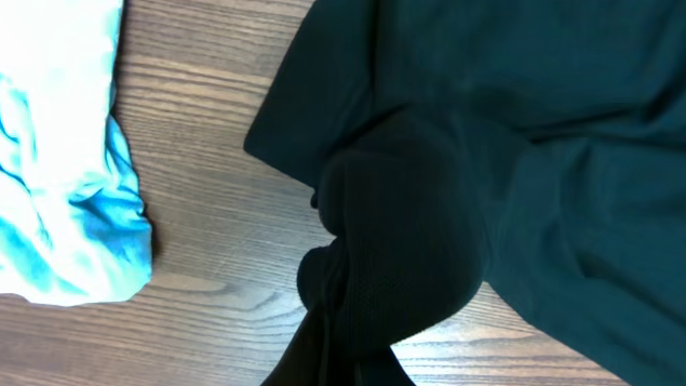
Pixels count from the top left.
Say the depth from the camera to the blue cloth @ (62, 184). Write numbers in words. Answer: Twenty-four centimetres.
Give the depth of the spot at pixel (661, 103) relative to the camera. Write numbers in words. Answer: Twenty-three centimetres.
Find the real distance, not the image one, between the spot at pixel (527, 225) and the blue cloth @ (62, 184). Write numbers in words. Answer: Thirty-three centimetres.
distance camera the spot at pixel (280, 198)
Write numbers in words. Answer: Twenty-six centimetres.
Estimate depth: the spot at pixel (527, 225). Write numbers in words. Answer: Twenty-six centimetres.
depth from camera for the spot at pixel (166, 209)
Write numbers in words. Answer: Twenty-seven centimetres.
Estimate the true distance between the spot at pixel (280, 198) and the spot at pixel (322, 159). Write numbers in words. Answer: Five centimetres.
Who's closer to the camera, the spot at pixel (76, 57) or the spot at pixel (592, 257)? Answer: The spot at pixel (76, 57).
